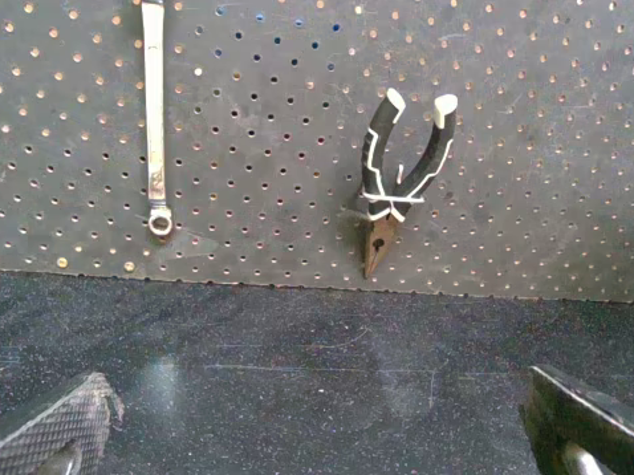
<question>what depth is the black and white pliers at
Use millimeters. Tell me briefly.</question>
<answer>321 mm.</answer>
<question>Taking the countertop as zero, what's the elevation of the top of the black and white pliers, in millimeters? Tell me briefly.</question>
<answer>Its top is 173 mm up.</answer>
